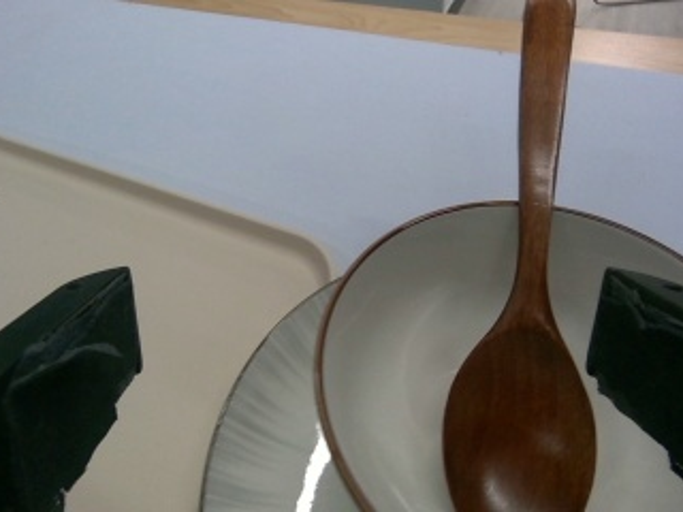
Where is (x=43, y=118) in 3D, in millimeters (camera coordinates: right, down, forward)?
(-236, -109, 356)

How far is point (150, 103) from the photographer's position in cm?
35.6

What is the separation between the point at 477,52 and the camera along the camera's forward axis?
0.365m

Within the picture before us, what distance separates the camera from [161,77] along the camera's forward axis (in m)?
0.380

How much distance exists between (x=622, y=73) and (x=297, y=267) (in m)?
0.272

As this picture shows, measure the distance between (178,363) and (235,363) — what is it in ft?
0.089

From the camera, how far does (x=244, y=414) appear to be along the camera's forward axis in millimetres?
165

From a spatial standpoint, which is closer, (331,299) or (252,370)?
(331,299)

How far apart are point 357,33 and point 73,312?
15.51 inches

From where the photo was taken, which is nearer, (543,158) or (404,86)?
(543,158)

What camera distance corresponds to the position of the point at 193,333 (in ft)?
0.711

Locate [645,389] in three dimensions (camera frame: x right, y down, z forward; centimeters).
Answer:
(5.0, 2.2, 7.8)

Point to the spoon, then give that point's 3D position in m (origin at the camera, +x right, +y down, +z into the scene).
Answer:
(523, 385), at (0.054, 0.039, 0.140)

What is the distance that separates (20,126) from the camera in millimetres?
349

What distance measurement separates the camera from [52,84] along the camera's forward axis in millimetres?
390

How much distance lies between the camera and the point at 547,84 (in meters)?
0.158

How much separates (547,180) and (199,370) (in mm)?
159

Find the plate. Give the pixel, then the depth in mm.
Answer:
[259,438], 166 mm

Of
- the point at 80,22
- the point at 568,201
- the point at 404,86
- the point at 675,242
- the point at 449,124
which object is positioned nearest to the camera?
the point at 675,242
